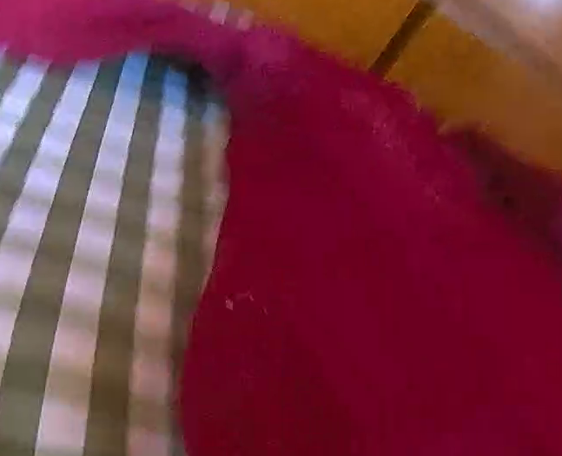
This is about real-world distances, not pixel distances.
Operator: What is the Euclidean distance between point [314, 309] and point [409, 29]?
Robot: 421 millimetres.
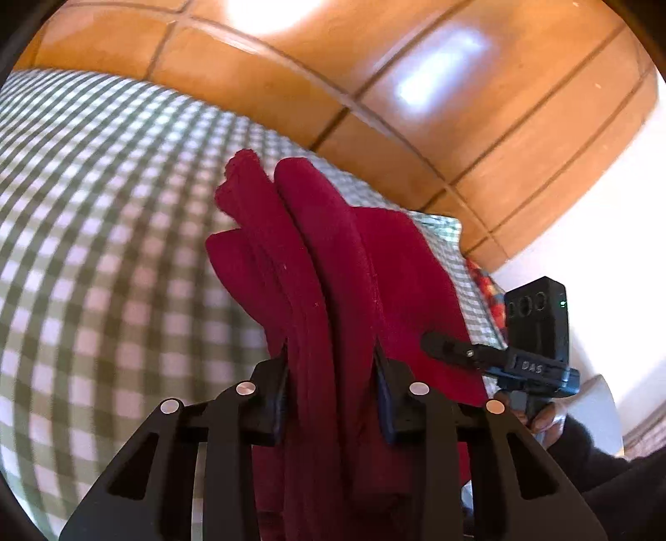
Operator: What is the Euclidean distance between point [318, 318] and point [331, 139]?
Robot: 495 millimetres.
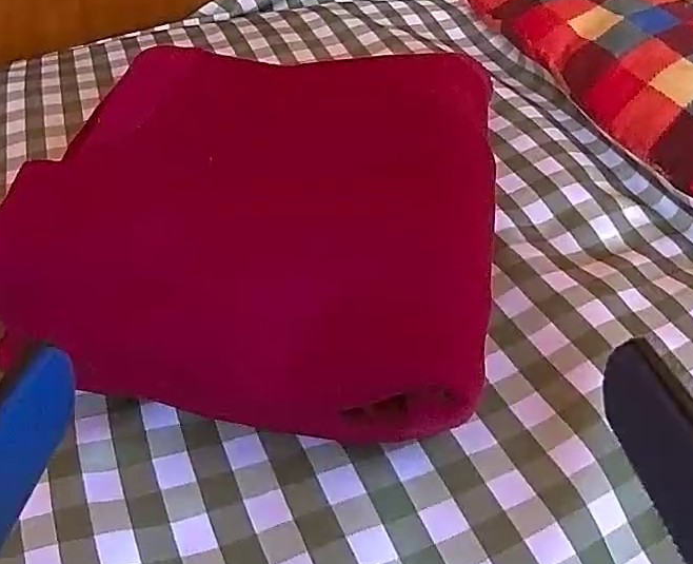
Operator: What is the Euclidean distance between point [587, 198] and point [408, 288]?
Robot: 173 millimetres.
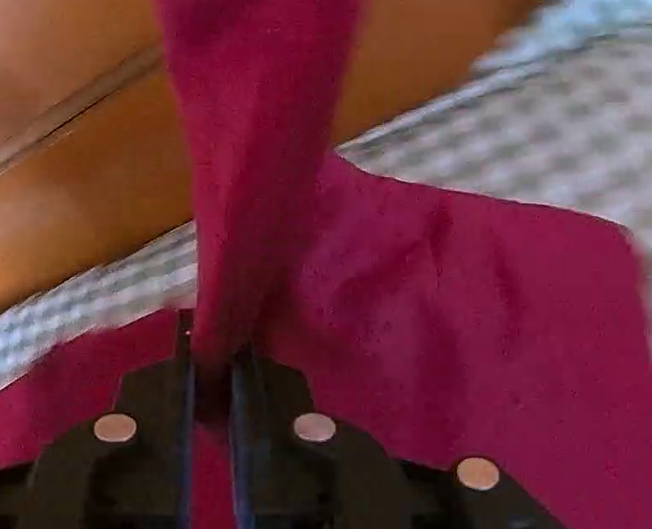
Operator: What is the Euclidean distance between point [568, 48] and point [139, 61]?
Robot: 341 millimetres.
